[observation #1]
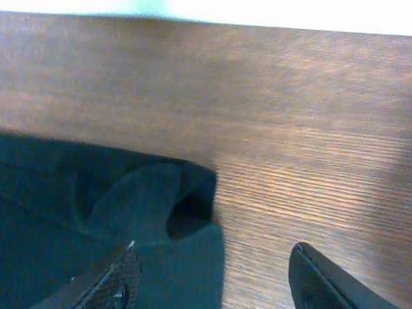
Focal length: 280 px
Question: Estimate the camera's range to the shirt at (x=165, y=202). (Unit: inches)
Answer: 7.5

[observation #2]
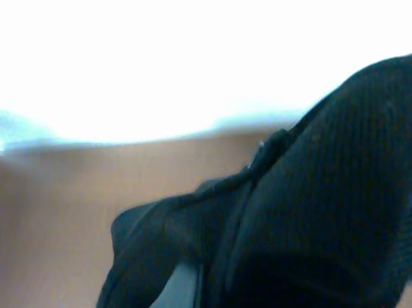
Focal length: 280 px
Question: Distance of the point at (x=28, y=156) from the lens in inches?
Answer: 32.8

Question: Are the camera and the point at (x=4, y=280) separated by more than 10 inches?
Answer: yes

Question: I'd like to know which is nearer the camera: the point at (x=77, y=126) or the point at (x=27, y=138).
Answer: point at (x=77, y=126)

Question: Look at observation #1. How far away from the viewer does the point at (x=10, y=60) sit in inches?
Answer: 11.1

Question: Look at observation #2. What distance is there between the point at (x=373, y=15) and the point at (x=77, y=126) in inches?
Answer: 23.5

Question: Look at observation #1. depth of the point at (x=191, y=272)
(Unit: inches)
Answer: 7.6

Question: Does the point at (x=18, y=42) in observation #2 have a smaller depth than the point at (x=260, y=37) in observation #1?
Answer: no

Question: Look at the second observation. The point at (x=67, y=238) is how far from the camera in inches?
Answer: 23.5

